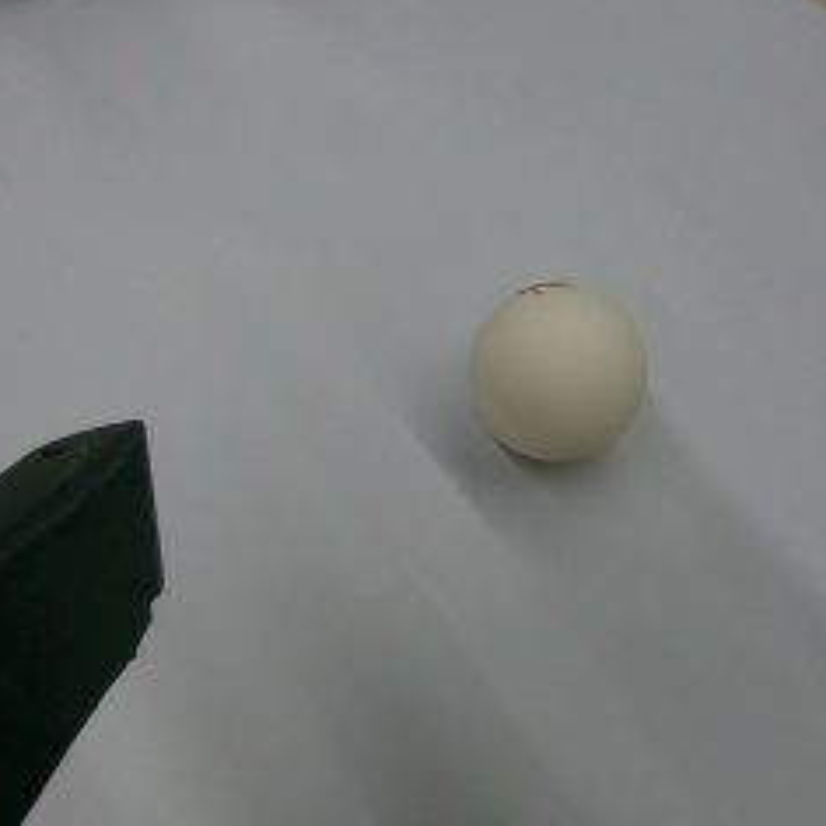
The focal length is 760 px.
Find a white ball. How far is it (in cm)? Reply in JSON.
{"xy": [558, 348], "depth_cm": 15.5}
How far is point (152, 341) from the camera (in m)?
0.18
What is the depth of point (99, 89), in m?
0.23
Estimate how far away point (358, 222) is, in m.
0.21
